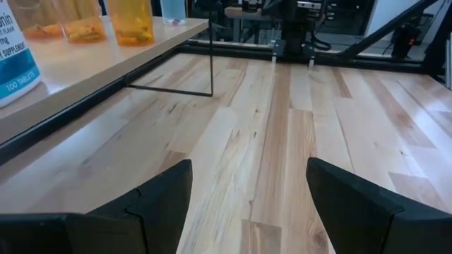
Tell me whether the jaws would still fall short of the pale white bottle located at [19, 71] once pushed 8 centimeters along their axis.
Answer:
No.
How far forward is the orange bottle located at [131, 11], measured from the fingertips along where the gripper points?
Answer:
17.5 centimeters.
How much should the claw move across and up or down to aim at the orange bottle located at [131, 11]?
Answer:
Left by 11.5 centimeters / up by 9.2 centimeters.
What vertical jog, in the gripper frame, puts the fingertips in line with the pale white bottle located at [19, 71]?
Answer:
Up by 4.3 centimeters.
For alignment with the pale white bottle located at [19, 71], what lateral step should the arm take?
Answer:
Left by 12.8 centimeters.
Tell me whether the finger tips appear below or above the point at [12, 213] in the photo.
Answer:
Above.
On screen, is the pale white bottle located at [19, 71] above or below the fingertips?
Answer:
Above.
